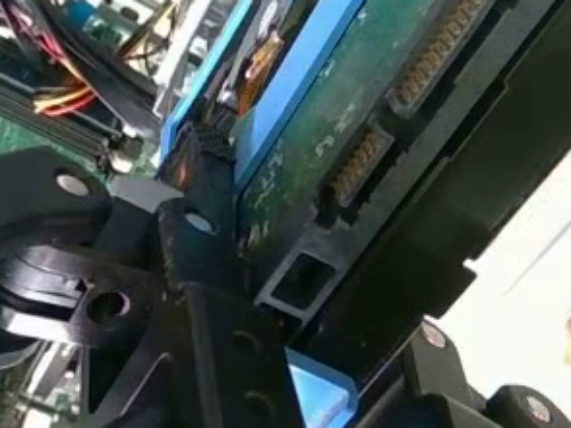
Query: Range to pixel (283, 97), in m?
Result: 0.145 metres
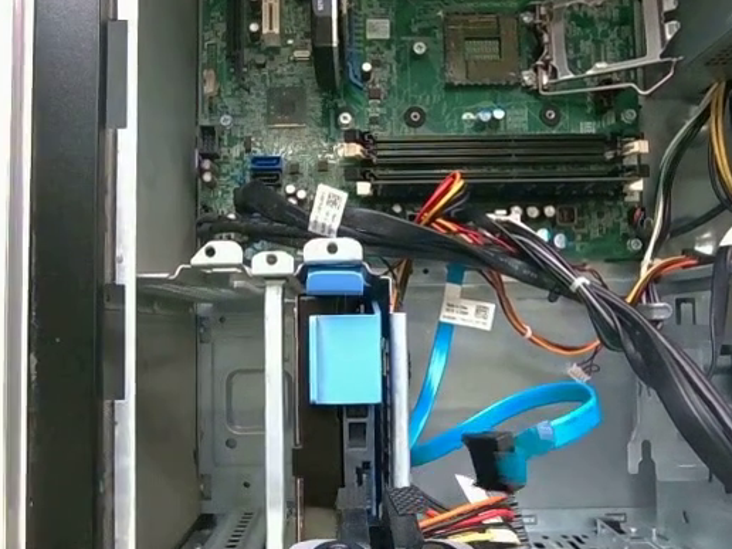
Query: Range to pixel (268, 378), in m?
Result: 0.166 metres
